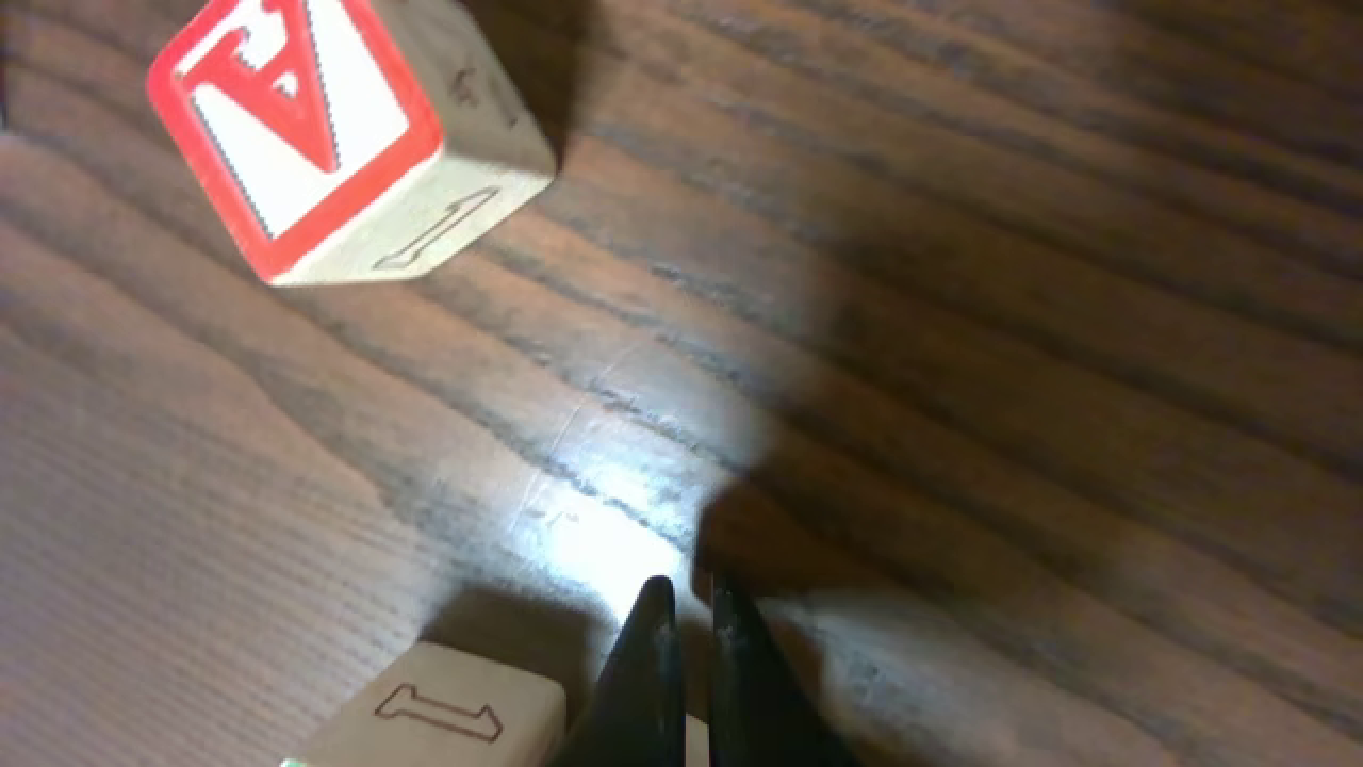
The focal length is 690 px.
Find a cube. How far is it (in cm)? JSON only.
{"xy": [352, 126], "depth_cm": 7.3}
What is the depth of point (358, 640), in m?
0.123
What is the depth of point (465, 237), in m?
0.101
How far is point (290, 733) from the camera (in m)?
0.131
